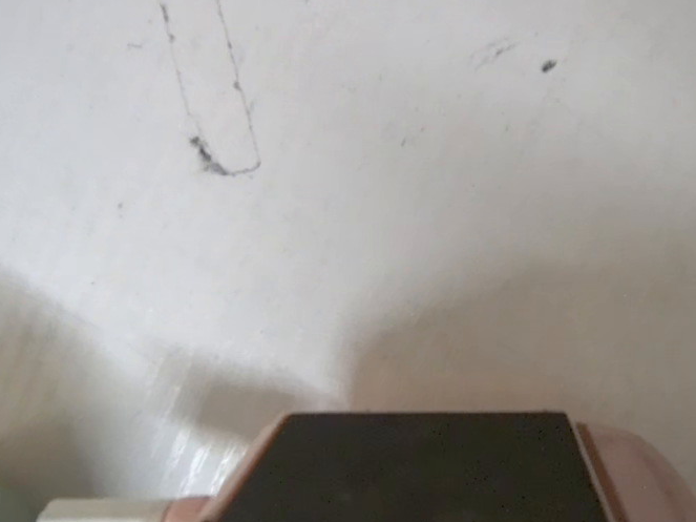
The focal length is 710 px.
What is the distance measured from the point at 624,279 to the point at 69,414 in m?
0.106

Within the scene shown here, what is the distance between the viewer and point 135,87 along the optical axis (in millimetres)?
139

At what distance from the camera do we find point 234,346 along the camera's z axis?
5.22 inches

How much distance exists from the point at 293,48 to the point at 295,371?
0.054 meters

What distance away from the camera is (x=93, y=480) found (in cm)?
14.0

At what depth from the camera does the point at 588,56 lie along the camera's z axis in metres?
0.117

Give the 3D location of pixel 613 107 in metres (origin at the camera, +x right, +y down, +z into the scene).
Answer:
(0.045, -0.024, 0.115)

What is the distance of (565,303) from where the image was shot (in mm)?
117

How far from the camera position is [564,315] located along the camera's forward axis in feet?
0.385

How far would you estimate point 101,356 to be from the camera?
140 millimetres

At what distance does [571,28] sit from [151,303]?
0.290ft

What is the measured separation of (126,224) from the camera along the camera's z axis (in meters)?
0.139

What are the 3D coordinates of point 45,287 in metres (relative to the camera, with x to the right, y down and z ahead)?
(-0.057, 0.005, 0.143)

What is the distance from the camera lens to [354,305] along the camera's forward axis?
126mm

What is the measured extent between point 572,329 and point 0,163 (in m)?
0.113

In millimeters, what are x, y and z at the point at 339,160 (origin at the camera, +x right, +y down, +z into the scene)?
(-1, -17, 127)
